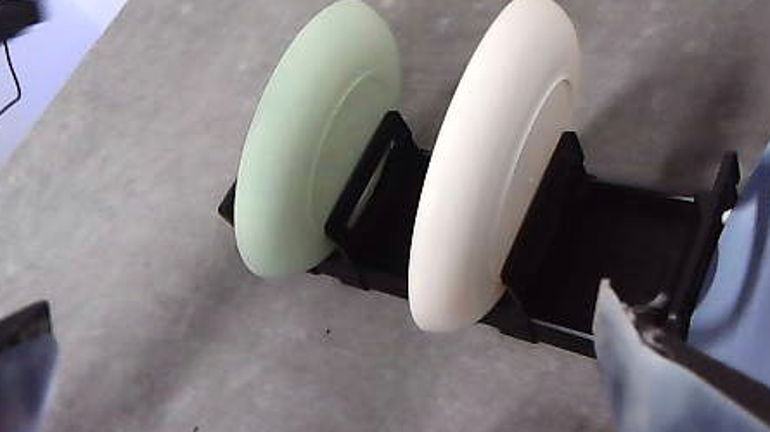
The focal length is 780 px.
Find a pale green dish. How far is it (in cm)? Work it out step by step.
Position in the image: (333, 85)
Endpoints: (252, 272), (369, 10)
Apparent size = √((369 - 252)² + (272 - 10)²) = 287 px
Physical size ≈ 18.2 cm
Distance = focal length × physical size / apparent size = 780 × 18.2 / 287 = 49.5 cm
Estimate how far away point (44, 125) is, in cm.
95.3
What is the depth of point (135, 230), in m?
0.748
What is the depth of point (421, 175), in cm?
59.7
